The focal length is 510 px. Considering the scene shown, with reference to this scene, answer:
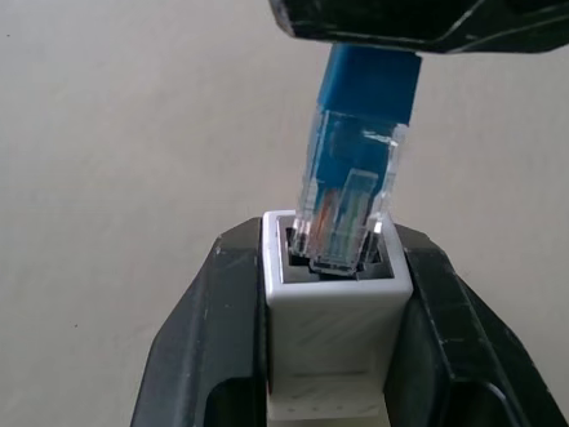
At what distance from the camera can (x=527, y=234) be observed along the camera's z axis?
12.1 cm

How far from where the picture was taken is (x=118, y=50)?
13.3 cm

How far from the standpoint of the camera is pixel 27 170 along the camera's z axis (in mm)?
111

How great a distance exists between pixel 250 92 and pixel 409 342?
0.084 metres

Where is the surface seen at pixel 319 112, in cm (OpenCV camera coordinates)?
(0.5, -1.3, 6.8)

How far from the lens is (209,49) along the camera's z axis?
0.454 ft

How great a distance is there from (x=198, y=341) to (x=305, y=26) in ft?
0.131

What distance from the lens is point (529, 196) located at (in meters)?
0.127

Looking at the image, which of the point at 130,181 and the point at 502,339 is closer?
the point at 502,339

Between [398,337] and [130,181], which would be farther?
[130,181]

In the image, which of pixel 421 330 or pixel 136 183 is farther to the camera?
pixel 136 183

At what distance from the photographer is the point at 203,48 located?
0.453ft

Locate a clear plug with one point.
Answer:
(351, 174)

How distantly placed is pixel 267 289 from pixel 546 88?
12.2cm

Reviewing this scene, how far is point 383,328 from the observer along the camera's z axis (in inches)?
2.93

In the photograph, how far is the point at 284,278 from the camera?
0.073m

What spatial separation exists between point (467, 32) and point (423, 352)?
0.039 meters

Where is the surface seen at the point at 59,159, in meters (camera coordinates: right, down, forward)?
(-0.051, -0.012, 0.113)

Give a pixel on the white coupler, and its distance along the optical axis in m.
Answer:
(333, 316), 0.072 m
